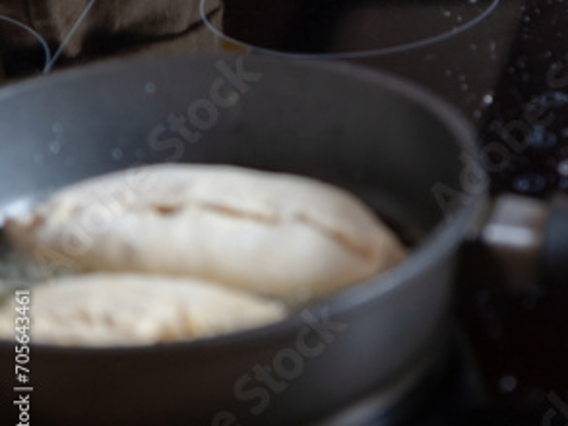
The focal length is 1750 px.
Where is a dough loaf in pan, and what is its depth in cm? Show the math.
Location: (212, 231)
Edges: (10, 219), (402, 246)
Apparent size = √((402 - 10)² + (246 - 219)²) = 393 px
True size ≈ 16.1 cm
Depth = focal length · true size / apparent size = 1750 · 16.1 / 393 = 71.7 cm
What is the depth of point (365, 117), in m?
0.748
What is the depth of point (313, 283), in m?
0.697
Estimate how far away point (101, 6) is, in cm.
91.7
